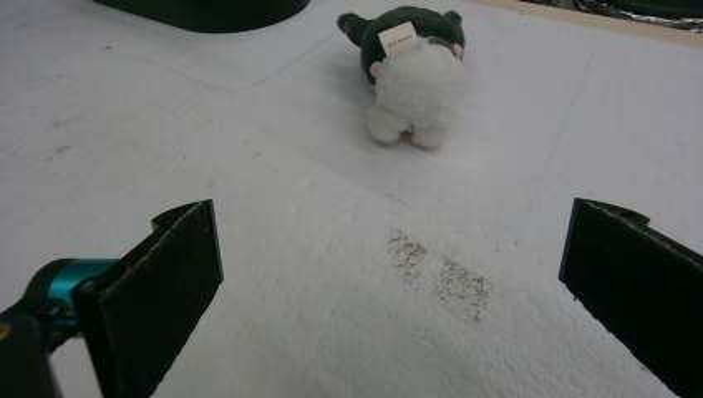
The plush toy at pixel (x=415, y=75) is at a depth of 18.1 cm.
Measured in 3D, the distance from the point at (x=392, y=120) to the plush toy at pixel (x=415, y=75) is 2.8 cm.
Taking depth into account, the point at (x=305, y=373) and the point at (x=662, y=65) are 32.7 cm apart.
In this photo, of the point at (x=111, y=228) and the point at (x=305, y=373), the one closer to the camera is the point at (x=305, y=373).
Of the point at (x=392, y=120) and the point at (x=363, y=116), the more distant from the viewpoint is the point at (x=363, y=116).
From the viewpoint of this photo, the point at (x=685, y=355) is 6.4 cm away.
